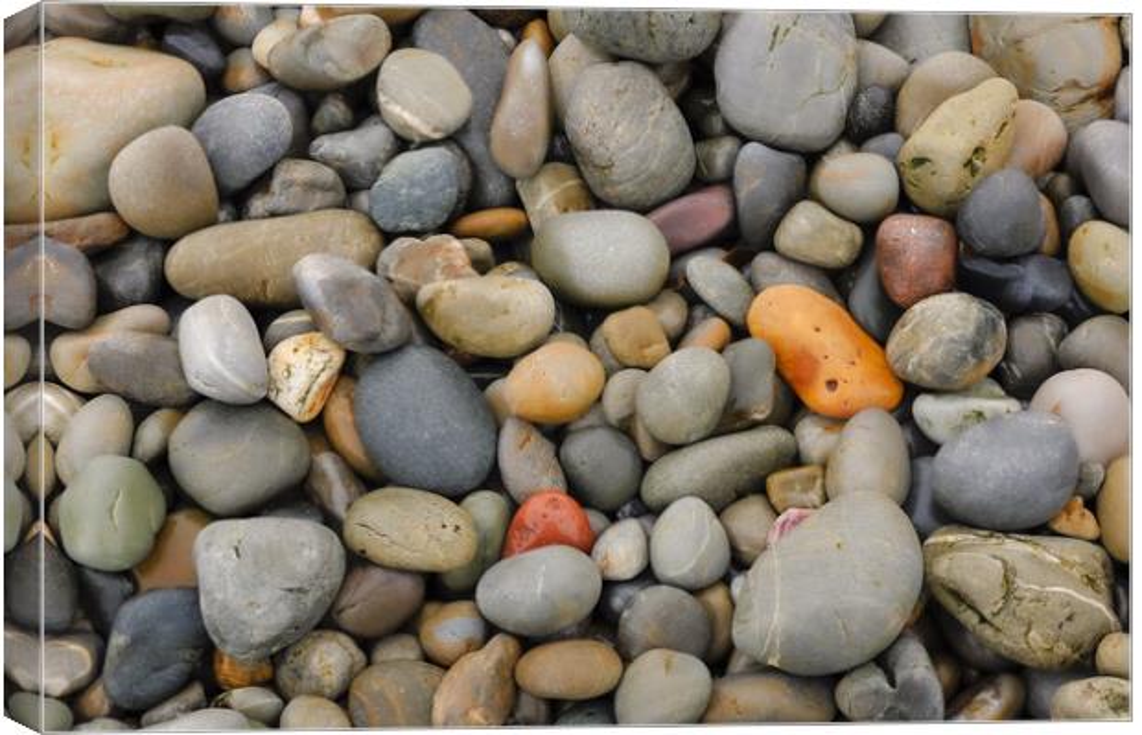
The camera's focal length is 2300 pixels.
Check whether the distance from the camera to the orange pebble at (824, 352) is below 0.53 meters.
No
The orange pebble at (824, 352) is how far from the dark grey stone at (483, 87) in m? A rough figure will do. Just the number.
0.19
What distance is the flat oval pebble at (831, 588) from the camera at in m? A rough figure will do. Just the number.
0.96
